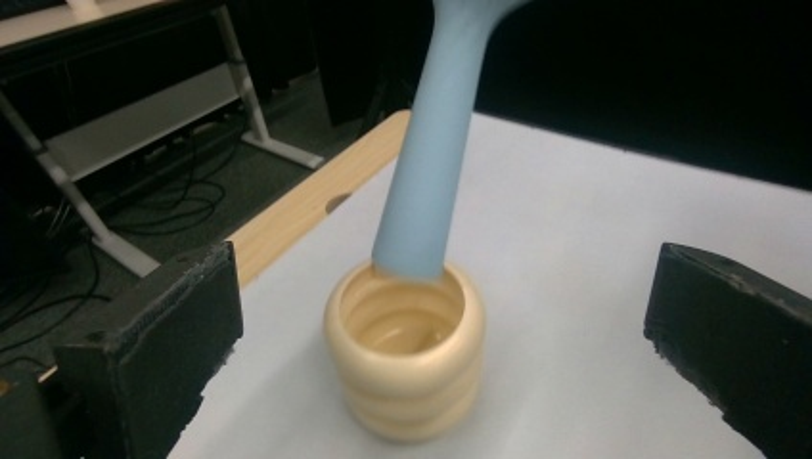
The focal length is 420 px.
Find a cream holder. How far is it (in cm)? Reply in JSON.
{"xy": [405, 324], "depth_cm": 32.0}
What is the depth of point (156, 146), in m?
1.898
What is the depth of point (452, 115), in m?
0.171
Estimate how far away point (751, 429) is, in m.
0.069
